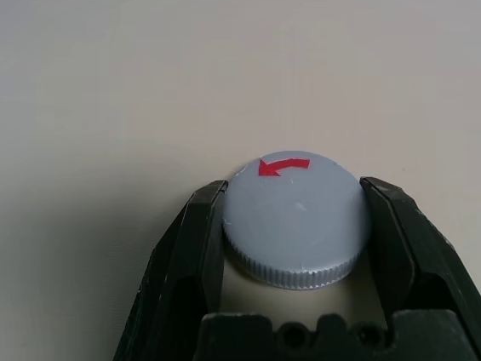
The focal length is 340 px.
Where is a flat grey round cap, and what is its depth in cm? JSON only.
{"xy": [294, 217], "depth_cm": 11.1}
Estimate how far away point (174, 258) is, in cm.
8.1
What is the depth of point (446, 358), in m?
0.055
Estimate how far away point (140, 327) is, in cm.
6.7
